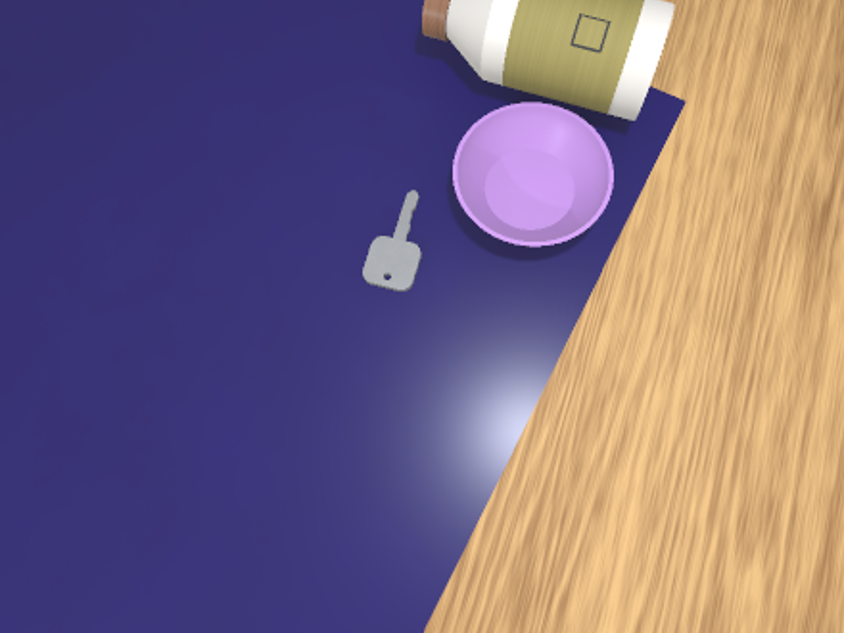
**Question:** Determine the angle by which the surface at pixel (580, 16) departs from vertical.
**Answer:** 75°.

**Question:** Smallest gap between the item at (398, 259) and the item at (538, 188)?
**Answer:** 0.026 meters.

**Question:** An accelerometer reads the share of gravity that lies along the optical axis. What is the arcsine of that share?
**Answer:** 73°.

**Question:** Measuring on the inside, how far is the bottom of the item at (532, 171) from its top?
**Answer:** 0.018 meters.

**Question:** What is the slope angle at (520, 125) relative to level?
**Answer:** 50°.

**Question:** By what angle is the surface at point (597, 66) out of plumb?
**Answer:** 35°.

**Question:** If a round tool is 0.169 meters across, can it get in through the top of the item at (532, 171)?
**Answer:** Nope.

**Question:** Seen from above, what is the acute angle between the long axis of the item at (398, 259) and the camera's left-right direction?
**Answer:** 74°.

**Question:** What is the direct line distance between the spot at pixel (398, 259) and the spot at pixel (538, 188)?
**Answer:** 0.085 meters.

